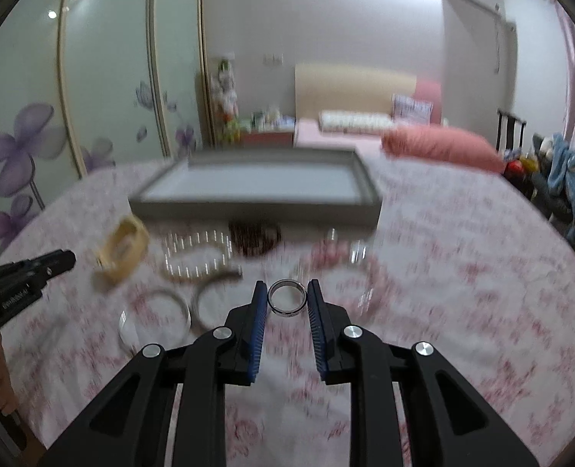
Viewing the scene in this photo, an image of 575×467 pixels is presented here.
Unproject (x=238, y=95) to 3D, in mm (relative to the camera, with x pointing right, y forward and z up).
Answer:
(-485, 2002, 1346)

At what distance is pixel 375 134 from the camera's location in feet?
5.44

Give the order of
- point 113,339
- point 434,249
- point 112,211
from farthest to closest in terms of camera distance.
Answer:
point 112,211 > point 434,249 > point 113,339

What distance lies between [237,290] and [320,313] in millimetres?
122

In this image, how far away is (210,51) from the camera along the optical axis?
171.7cm

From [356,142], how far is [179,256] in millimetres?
1592

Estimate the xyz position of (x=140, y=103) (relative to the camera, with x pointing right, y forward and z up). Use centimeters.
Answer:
(-94.2, 112.0, 82.6)

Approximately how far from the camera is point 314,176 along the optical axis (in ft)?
1.22

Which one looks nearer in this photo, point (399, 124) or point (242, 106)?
point (399, 124)

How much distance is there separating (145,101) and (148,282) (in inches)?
60.93

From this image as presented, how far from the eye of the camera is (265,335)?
160mm

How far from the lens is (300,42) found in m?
1.66

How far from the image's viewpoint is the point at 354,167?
0.38 meters

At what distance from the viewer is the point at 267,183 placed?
0.36 m

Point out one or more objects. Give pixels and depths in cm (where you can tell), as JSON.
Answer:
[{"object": "silver ring", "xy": [287, 303]}, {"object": "pink bead bracelet", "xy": [338, 259]}, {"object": "dark bead bracelet", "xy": [254, 238]}, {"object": "grey tray", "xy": [258, 208], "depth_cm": 25.7}]

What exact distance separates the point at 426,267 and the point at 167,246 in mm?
277

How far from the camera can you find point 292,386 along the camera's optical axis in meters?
0.13

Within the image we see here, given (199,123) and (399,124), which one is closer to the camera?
(399,124)
